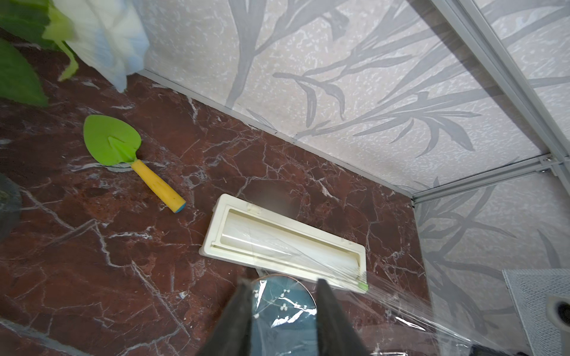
left or right of the gripper, the yellow handle?
left
If the hand keeps moving straight where it points, how far until the fingertips are level with the yellow handle? (in inches)
9 in
